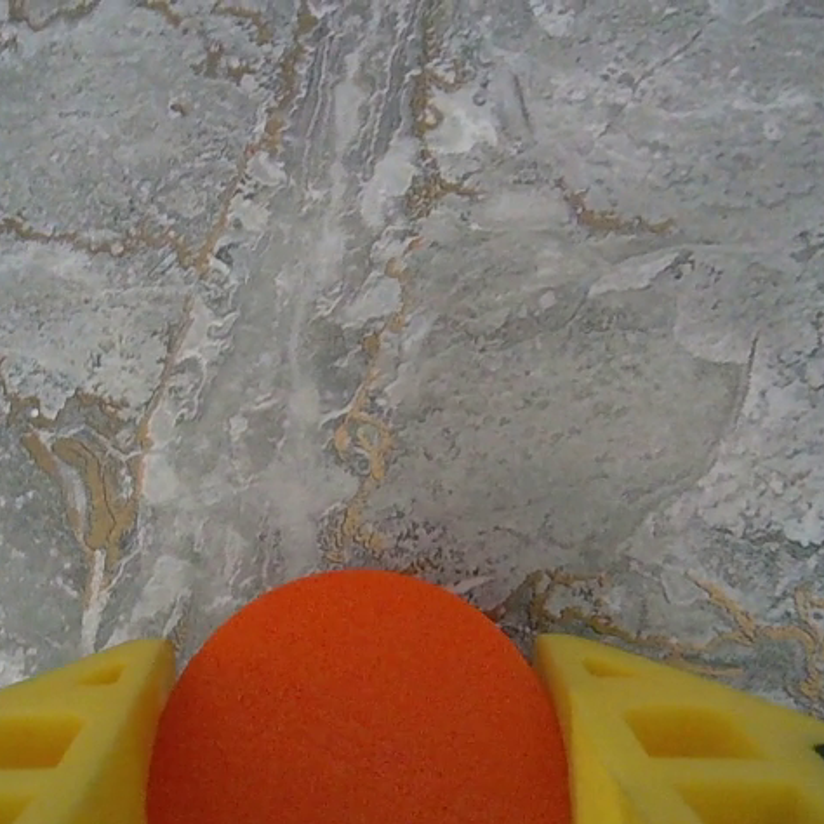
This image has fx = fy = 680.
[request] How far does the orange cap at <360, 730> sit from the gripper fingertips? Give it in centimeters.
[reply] 1.7
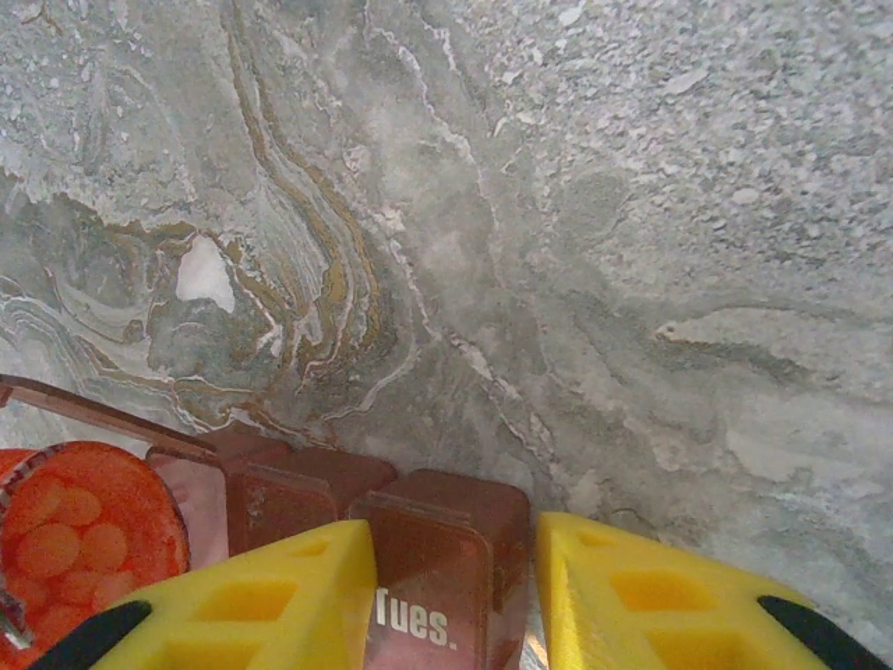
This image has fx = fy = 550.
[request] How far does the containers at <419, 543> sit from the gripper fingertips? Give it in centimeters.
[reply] 0.7
